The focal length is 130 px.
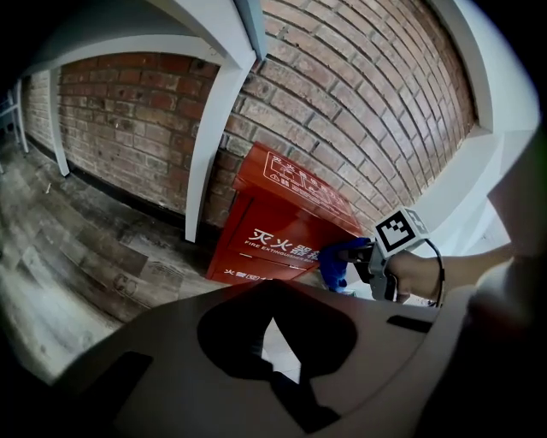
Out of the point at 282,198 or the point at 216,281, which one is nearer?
the point at 282,198

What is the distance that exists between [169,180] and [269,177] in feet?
1.522

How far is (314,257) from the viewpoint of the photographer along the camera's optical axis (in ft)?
1.198

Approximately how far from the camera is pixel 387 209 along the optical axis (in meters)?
0.545

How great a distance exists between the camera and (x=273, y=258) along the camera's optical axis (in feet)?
1.210

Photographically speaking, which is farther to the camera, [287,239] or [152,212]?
[152,212]

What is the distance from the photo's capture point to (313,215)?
0.234 meters

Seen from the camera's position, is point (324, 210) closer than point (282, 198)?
No

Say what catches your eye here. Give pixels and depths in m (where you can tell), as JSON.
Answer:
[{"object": "box", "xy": [279, 226], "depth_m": 0.270}, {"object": "floor", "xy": [68, 249]}, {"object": "brick wall", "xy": [360, 102]}, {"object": "cloth", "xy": [335, 262], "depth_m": 0.286}, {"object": "white pillar", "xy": [209, 138], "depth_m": 0.274}]

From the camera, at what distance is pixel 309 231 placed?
11.03 inches

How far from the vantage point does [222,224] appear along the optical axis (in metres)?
0.603

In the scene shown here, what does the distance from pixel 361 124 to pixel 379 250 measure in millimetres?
383

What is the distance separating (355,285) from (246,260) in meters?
0.794

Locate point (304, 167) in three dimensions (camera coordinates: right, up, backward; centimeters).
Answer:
(10.7, 17.2, -41.4)

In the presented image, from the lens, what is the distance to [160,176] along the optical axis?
1.348 ft

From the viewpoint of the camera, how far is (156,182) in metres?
0.427

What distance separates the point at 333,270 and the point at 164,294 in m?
0.621

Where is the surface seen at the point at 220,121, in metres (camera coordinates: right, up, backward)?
(-0.125, 0.228, -0.252)
